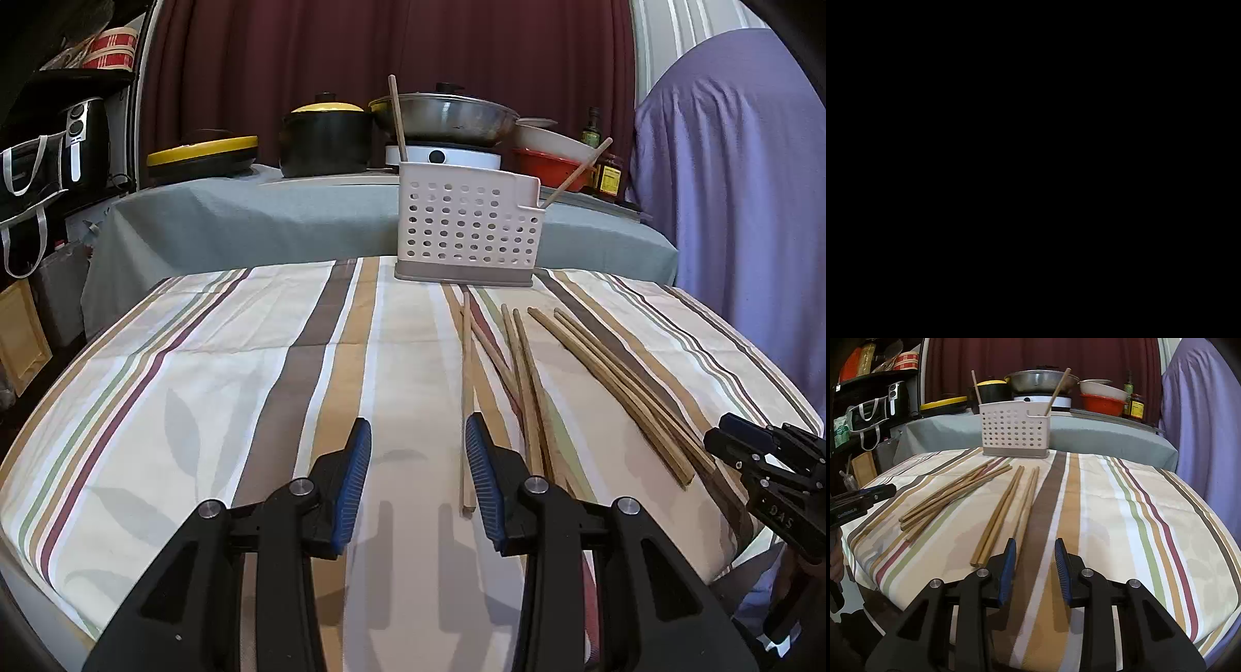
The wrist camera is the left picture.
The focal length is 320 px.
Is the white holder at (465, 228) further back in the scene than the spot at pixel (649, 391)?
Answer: Yes.
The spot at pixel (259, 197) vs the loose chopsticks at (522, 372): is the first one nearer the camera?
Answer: No.
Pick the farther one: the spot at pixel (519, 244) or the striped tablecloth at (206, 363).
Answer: The spot at pixel (519, 244).
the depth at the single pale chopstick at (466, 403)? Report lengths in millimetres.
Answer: 205 millimetres.
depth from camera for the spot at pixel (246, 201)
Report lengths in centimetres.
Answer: 46.5 centimetres.
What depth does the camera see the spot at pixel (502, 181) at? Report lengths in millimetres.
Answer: 322 millimetres.
